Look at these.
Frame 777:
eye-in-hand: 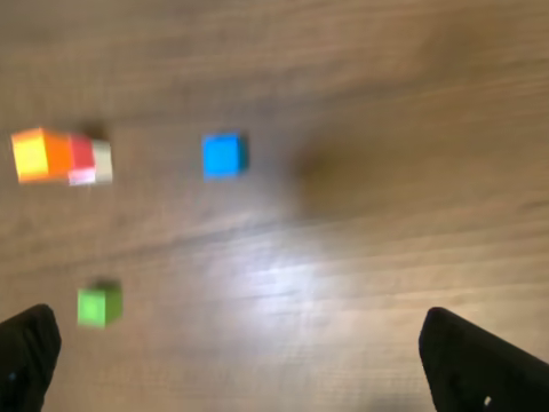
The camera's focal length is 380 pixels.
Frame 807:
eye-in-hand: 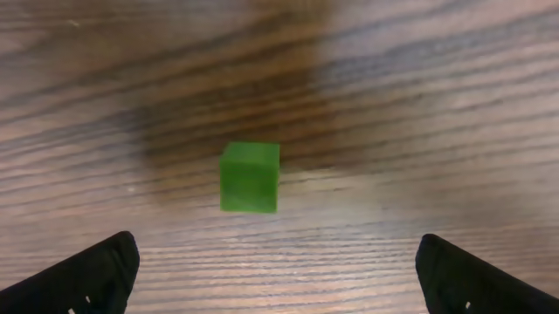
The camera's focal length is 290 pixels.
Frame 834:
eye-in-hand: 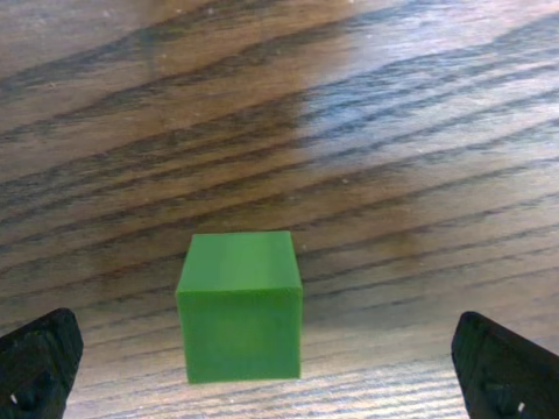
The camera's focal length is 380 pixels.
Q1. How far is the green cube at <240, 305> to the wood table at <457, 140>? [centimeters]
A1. 6.7

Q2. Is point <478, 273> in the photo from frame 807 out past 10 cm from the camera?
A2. no

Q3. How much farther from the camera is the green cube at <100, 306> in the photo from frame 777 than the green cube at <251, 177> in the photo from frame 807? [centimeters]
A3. 16.7

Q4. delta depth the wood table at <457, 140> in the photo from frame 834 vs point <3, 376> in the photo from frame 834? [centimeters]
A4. 2.6

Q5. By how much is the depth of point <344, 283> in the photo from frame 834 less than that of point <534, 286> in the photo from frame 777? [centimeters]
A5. 16.3

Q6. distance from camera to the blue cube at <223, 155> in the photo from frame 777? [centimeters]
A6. 27.0

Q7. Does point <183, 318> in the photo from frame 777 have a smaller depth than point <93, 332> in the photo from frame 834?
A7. no

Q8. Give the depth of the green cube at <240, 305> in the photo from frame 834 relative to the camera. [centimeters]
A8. 8.0

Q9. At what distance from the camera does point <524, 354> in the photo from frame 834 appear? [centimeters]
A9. 7.5

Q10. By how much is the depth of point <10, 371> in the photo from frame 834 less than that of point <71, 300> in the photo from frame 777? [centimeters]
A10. 25.2

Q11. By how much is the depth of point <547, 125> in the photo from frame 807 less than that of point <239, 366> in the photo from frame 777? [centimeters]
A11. 16.6

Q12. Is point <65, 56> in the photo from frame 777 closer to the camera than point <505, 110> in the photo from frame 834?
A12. no

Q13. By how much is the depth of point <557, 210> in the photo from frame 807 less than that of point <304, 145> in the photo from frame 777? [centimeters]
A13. 13.2

